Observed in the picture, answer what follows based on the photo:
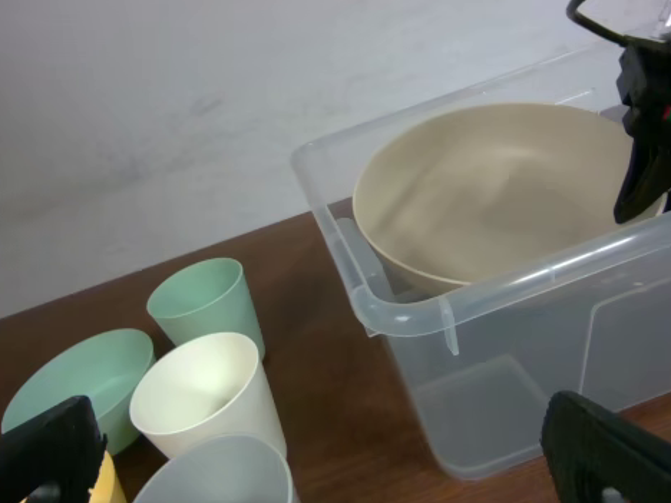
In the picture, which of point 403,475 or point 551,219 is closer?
point 403,475

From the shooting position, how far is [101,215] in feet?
1.934

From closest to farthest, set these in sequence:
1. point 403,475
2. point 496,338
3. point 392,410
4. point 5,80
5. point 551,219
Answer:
point 496,338
point 403,475
point 392,410
point 551,219
point 5,80

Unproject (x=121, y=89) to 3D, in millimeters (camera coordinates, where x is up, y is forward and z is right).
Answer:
(188, 535, -249)

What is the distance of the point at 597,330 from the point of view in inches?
8.74

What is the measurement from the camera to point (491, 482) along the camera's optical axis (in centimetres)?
25.2

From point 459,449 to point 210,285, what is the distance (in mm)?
235

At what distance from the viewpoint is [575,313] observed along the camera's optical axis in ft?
0.697

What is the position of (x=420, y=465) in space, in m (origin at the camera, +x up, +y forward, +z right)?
(-0.125, 0.271, 0.050)

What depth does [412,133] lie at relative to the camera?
14.96 inches

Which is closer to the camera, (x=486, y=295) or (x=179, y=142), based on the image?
(x=486, y=295)

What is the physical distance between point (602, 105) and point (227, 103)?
0.402 m

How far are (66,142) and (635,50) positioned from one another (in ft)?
1.863

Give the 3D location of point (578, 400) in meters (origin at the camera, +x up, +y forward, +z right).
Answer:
(-0.028, 0.087, 0.045)

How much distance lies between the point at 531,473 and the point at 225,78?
1.642ft

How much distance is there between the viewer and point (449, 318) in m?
0.181

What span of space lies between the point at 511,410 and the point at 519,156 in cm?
22.9

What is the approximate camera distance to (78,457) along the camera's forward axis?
0.281ft

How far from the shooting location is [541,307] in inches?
8.05

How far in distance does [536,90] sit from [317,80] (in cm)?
25.9

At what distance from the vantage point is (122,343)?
40.8 centimetres

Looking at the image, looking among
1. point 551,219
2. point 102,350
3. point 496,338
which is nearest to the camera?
point 496,338
